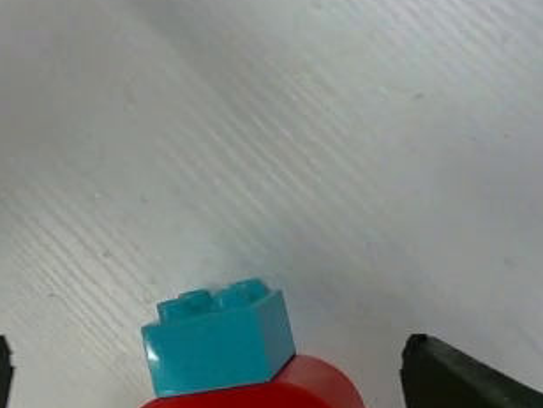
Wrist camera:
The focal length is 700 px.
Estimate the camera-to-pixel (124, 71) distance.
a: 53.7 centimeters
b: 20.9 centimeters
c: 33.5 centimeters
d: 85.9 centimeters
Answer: b
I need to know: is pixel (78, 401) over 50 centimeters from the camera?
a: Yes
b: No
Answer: b
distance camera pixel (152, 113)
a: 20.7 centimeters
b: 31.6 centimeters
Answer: a
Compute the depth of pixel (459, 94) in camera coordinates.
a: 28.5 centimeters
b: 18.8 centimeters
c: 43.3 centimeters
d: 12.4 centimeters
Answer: b
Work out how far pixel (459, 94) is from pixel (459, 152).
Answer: 1.5 centimeters
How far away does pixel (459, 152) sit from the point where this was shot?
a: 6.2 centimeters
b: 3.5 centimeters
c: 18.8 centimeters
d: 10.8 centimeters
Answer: c
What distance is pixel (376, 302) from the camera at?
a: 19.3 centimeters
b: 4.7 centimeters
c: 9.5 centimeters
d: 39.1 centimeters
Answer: a
